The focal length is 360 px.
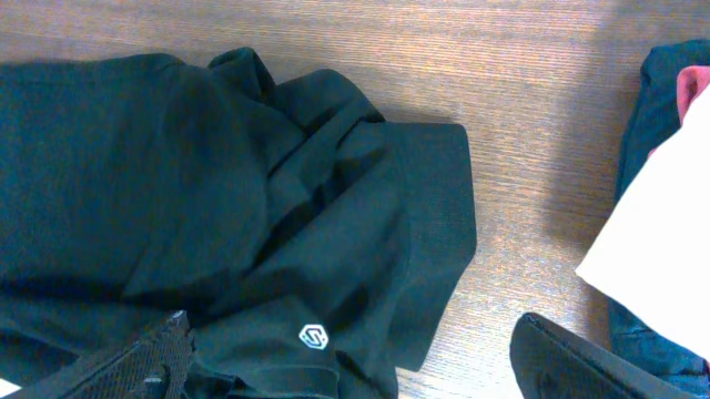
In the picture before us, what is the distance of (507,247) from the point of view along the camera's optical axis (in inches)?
10.91

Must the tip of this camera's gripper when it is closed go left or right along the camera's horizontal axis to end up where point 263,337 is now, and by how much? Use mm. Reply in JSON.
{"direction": "left", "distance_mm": 62}

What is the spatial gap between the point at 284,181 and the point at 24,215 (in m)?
0.27

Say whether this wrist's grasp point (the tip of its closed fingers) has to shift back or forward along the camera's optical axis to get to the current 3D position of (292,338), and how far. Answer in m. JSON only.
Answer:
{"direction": "forward", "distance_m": 0.158}

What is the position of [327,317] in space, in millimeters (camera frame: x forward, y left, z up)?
(261, 17, -86)

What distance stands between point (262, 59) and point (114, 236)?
21.1 cm

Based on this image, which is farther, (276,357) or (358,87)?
(358,87)

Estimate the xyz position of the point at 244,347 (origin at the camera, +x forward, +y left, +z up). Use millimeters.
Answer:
(254, 76, -106)

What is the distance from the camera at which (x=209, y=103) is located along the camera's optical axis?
0.30m

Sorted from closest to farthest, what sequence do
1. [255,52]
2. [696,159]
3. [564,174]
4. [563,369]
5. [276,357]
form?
[563,369] < [696,159] < [276,357] < [564,174] < [255,52]

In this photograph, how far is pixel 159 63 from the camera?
33.3 centimetres

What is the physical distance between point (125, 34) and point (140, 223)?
0.20 metres

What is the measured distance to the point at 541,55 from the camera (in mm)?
298

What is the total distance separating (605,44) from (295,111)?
0.851 ft

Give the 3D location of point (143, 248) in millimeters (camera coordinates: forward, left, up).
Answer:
(314, 182, -44)

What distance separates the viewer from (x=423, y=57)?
314mm

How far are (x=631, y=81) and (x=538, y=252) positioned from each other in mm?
157

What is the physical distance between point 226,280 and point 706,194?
0.31m

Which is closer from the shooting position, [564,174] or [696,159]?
[696,159]

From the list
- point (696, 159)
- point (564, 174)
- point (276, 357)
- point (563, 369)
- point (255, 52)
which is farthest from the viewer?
point (255, 52)

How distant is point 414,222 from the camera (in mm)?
269

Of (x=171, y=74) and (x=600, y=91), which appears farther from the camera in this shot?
(x=171, y=74)

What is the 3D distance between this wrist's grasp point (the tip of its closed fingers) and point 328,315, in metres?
0.17

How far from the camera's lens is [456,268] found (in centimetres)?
27.0

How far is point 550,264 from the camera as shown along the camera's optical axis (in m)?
0.27

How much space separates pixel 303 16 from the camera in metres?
0.34

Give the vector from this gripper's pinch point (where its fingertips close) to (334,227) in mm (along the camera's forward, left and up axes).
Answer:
(171, 13, 13)
